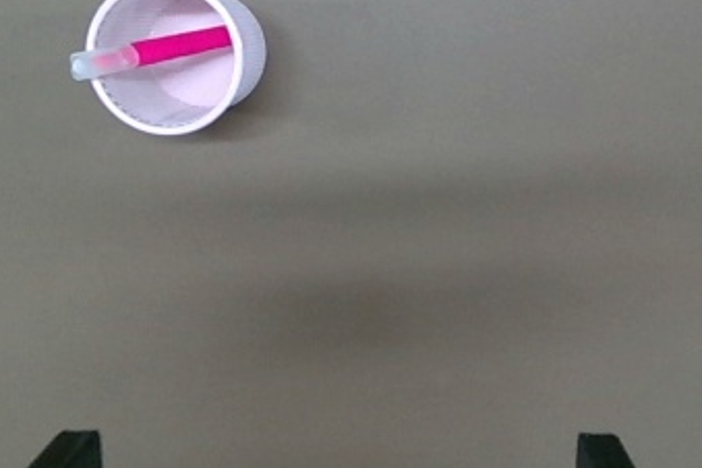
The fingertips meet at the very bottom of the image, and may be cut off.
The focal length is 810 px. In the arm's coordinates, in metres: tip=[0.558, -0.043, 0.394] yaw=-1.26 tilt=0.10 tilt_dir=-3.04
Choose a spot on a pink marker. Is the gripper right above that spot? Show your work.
Pink marker: pixel (90, 65)
Going straight down, the gripper lands at: (390, 132)
Error right in the image: about -0.164 m
Error up in the image: about 0.059 m
Image right, in the arm's axes = (cos(yaw), sin(yaw)) = (cos(-1.26), sin(-1.26)) = (0.306, -0.952)
Image up, in the arm's axes = (-sin(yaw), cos(yaw)) = (0.952, 0.306)
Move = error right * image right + error up * image up = -0.164 * (0.306, -0.952) + 0.059 * (0.952, 0.306) = (0.006, 0.174) m
Target = tip + move = (0.558, -0.043) + (0.006, 0.174) = (0.564, 0.131) m
Length of the move = sqrt(0.006^2 + 0.174^2) = 0.174 m
Lined up (within 0.02 m)? 0.174 >= 0.02, so no
